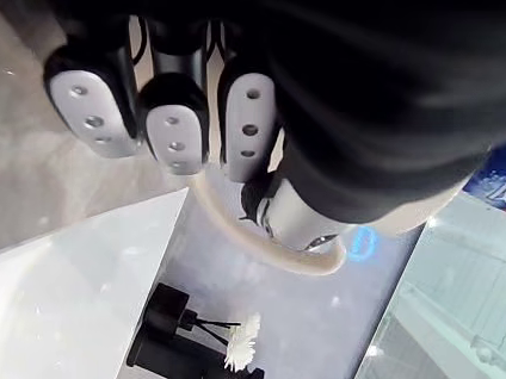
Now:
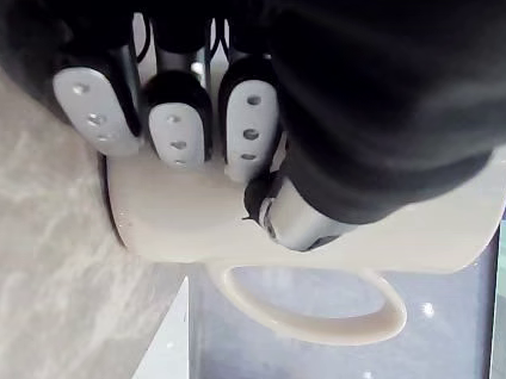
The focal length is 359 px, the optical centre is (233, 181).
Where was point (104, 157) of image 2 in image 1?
hidden
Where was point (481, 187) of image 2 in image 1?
hidden
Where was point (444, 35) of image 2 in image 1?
on the gripper
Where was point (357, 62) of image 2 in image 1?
on the gripper
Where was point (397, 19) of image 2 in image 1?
on the gripper
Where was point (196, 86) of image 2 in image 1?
on the gripper
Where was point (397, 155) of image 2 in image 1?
on the gripper
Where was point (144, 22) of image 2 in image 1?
on the gripper
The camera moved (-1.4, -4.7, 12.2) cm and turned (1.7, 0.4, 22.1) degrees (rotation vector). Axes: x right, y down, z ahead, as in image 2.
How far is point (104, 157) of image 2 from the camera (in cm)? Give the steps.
In image 1: hidden, so can't triangulate
Depth ≈ 13.1 cm
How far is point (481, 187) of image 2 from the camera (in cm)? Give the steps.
In image 1: hidden, so can't triangulate
Depth ≈ 12.1 cm
